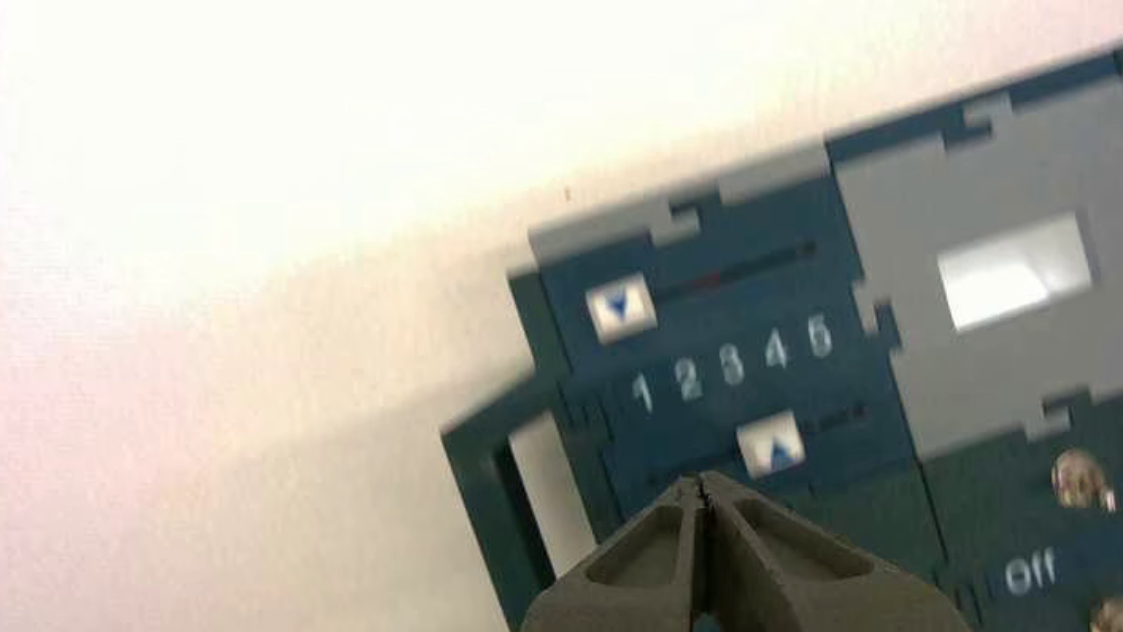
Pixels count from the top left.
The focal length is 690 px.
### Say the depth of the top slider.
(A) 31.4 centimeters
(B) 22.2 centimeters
B

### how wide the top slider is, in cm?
2.0 centimeters.

